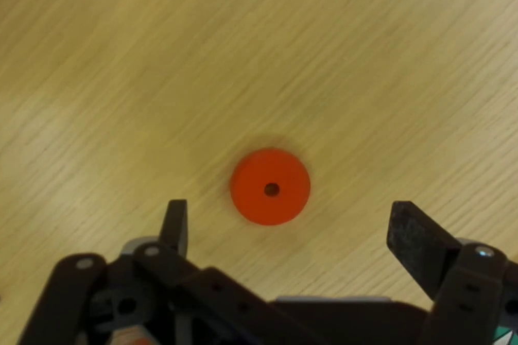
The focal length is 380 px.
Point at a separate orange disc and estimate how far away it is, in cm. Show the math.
Position in the image: (270, 180)
Opposite edges: (230, 186), (310, 186)
Span in the image = 310 - 230 = 80 px
Physical span ≈ 3.7 cm
Depth = focal length · physical span / span in the image = 380 · 3.7 / 80 = 17.6 cm
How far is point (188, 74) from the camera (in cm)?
16.8
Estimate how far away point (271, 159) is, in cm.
17.0
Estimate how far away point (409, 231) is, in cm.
14.3
